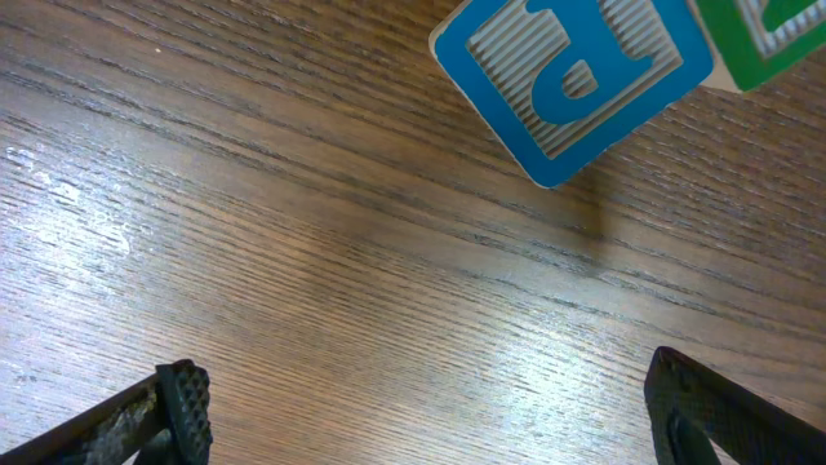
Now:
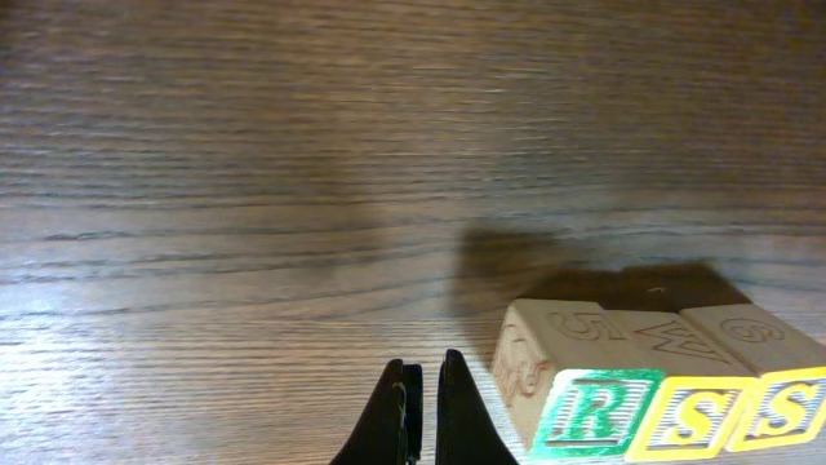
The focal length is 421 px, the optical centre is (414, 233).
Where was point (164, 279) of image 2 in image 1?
[622, 291]
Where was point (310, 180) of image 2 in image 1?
[807, 255]
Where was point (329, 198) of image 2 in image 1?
[808, 275]
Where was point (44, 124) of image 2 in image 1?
[647, 137]
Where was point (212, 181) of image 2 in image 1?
[730, 228]
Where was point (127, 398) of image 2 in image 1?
[507, 372]
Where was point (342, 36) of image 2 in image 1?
out of view
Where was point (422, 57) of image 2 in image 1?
out of view
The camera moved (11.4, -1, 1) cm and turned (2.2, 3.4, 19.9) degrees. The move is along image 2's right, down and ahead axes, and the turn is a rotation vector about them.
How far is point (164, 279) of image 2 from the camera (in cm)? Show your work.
Same point in image 1: (622, 291)
Lens distortion: small
Corrected for the turn = (622, 291) rotated by (-2.2, -3.4, -19.9) degrees = (602, 237)
Shift in x = 602 - 164 = 438 px
Pixels from centre = 602 - 414 = 188 px
Depth = (focal length * move right - pixels from centre * move ahead) / shift = (421 * 11.4 - 188 * 1) / 438 = (4799.4 - 188) / 438 = 4611.4 / 438 = 10.5 cm
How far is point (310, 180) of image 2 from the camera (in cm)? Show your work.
Same point in image 1: (807, 255)
Lens distortion: small
Corrected for the turn = (807, 255) rotated by (-2.2, -3.4, -19.9) degrees = (750, 146)
Shift in x = 750 - 310 = 440 px
Pixels from centre = 750 - 414 = 336 px
Depth = (focal length * move right - pixels from centre * move ahead) / shift = (421 * 11.4 - 336 * 1) / 440 = (4799.4 - 336) / 440 = 4463.4 / 440 = 10.1 cm
